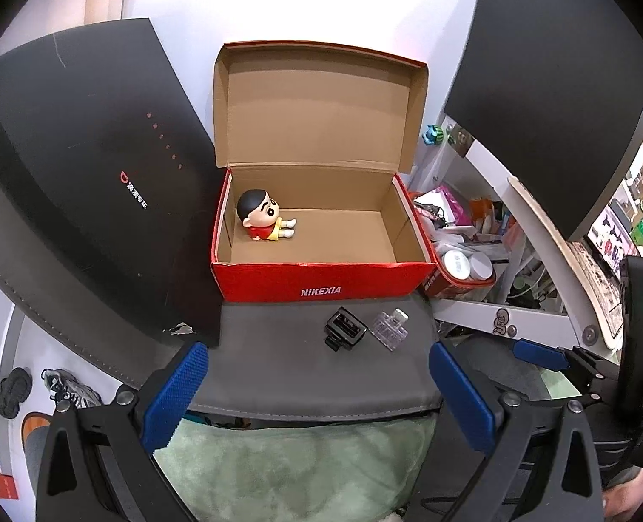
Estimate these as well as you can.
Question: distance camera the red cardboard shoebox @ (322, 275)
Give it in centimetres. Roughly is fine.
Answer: 35 cm

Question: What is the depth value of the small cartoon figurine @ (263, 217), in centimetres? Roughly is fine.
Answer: 42 cm

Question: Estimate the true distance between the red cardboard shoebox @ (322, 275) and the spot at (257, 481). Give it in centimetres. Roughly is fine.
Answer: 27 cm

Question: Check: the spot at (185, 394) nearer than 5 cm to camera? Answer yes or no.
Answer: no

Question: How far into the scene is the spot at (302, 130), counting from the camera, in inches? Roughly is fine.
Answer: 16 in

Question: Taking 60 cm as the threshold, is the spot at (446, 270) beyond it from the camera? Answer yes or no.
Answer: no

